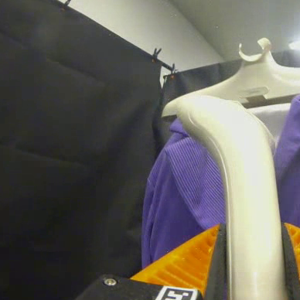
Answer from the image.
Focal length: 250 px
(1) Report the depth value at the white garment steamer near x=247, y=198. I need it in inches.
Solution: about 4.8 inches
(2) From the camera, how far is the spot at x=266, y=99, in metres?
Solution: about 0.333 metres
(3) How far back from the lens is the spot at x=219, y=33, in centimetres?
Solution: about 262.3 centimetres
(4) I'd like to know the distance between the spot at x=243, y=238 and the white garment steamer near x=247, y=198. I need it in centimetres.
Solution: about 2.5 centimetres
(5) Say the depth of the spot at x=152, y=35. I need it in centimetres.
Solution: about 192.2 centimetres
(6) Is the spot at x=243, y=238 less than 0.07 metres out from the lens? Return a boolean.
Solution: false
